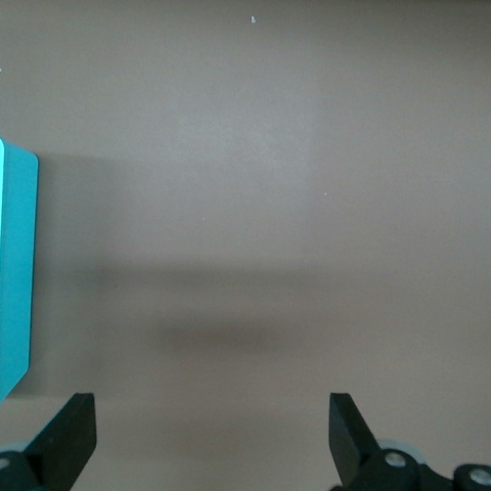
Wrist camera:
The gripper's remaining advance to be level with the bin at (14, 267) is 0.30 metres.
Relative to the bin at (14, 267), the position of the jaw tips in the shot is lower.
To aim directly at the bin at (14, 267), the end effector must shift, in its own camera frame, up.
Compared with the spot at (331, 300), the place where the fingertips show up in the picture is lower.
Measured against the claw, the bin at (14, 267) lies left.
